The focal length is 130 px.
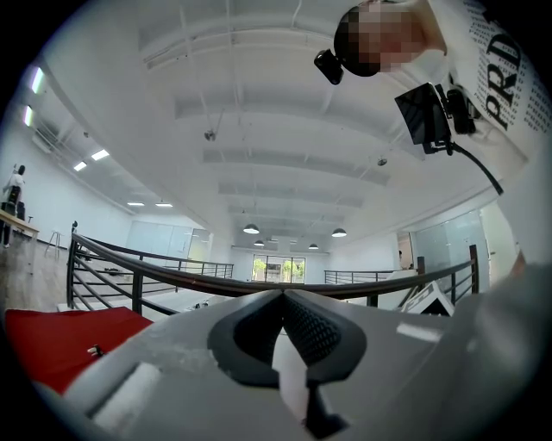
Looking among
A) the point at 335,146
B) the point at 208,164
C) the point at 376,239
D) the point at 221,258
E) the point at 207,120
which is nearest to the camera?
the point at 207,120

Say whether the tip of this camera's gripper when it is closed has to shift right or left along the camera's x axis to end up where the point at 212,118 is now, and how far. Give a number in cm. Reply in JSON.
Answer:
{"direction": "left", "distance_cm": 123.8}

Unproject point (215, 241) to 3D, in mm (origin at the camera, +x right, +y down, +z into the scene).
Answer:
(-2579, 774, 4940)

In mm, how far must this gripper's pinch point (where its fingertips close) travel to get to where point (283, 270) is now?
6764

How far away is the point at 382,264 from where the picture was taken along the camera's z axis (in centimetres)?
347.7

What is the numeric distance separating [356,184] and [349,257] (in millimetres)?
3306

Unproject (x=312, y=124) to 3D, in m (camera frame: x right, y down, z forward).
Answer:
(0.646, -1.874, 2.082)

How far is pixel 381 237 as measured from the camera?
368.4cm

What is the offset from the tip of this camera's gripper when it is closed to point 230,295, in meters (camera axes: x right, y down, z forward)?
(-0.213, 0.261, 0.384)

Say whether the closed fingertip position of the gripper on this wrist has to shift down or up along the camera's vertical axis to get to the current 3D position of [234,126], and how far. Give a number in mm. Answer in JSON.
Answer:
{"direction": "up", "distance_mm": 1998}

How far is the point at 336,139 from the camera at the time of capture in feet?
7.628

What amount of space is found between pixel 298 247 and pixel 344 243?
236.3 cm

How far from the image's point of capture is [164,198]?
218.0cm

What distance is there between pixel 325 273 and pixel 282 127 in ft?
22.238

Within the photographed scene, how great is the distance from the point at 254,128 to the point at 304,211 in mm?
3880

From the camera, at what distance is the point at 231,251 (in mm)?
6600

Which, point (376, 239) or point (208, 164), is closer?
point (208, 164)

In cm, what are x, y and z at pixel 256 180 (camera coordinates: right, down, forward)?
(-69.0, -132.4, 391.3)

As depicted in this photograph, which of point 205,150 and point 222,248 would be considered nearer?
point 205,150

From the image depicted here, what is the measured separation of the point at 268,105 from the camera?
1.737 m

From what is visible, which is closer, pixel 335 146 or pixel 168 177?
pixel 168 177

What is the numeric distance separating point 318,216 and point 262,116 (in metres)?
4.638

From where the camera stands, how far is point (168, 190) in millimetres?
2085

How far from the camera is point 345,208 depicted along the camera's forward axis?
5.092 meters

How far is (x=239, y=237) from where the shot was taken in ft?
22.631

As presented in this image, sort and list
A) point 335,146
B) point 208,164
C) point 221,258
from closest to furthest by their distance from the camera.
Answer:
point 335,146 → point 208,164 → point 221,258

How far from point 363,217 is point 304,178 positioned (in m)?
2.862
